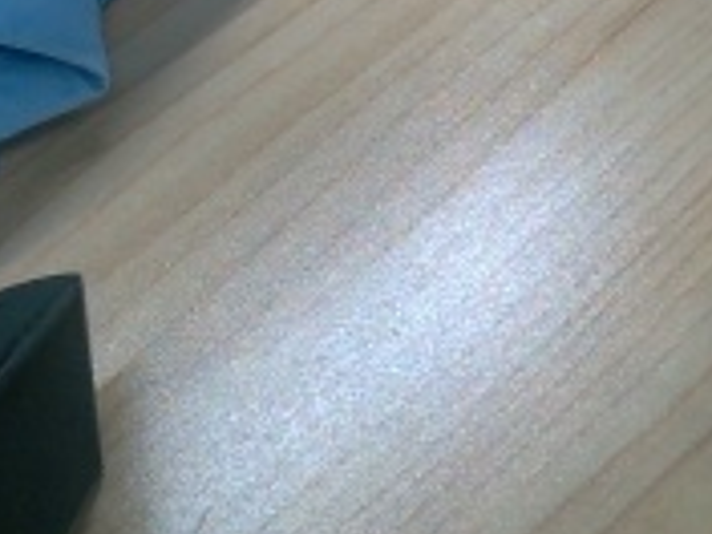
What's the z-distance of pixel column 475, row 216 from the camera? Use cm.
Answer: approx. 11.9cm
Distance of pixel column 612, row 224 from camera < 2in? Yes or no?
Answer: no
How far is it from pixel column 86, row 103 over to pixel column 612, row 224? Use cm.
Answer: approx. 7.7cm
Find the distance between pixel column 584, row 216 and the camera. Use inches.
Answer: approx. 4.7in
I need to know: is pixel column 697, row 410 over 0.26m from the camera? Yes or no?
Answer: no
